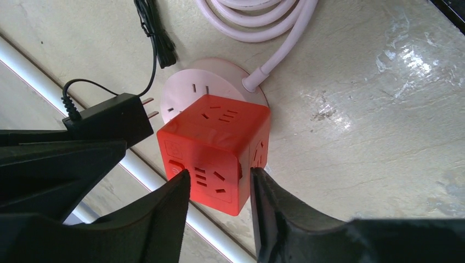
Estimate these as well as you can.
How should the gripper move sideways to line up with the black plug: to the left or to the right?
left
Across the image, toward the black plug, which way does the red cube socket need to go? Left or right?
left
